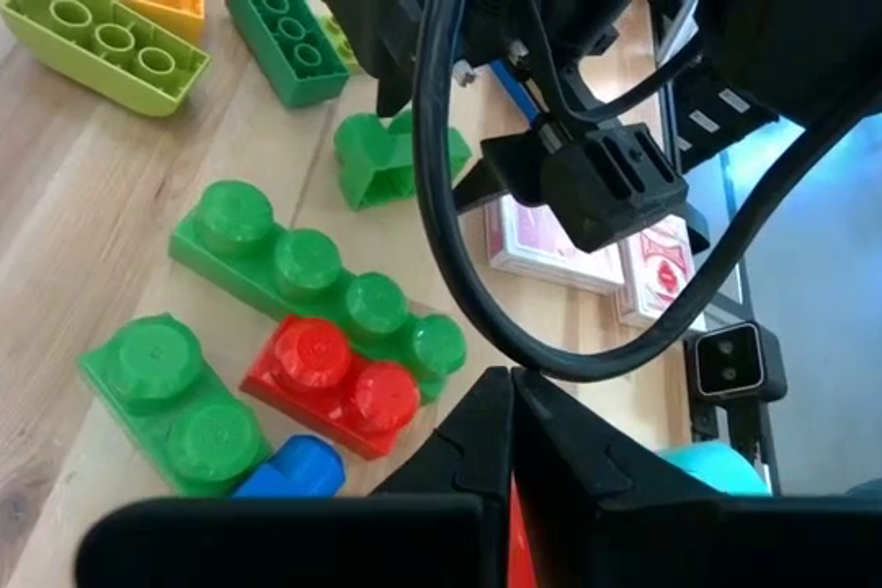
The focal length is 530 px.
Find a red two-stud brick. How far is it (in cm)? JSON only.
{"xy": [345, 394], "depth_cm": 20.2}
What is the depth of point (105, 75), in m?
0.208
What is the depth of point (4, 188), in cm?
19.1
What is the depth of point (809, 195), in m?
2.732
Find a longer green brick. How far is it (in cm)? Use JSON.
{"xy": [273, 263], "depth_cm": 20.6}
